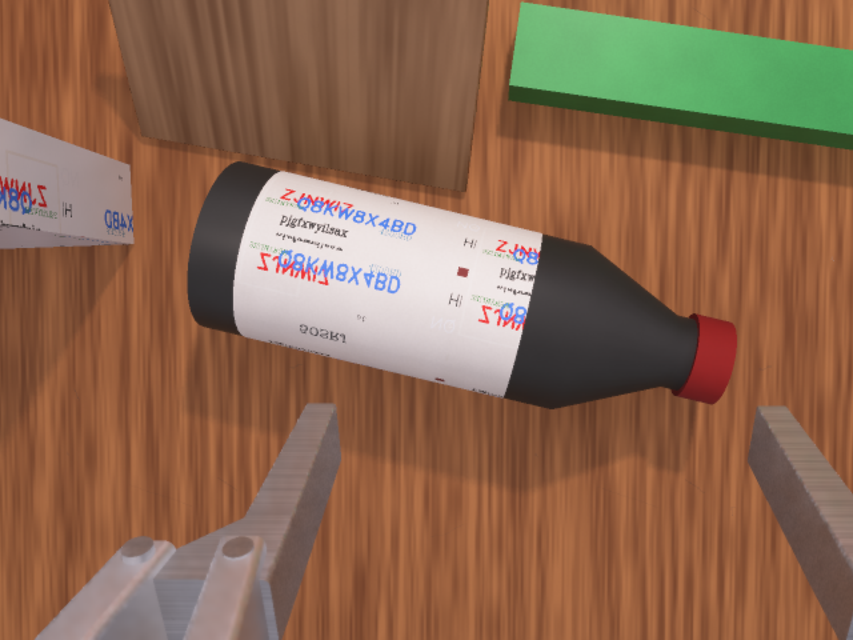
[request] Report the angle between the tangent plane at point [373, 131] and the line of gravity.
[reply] Roughly 46 deg.
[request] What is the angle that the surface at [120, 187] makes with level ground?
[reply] Roughly 90 deg.
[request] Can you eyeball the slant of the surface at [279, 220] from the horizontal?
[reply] Roughly 23 deg.
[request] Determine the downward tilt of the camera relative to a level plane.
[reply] Roughly 85 deg.
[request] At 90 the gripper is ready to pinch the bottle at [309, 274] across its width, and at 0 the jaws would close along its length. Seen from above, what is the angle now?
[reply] Roughly 13 deg.
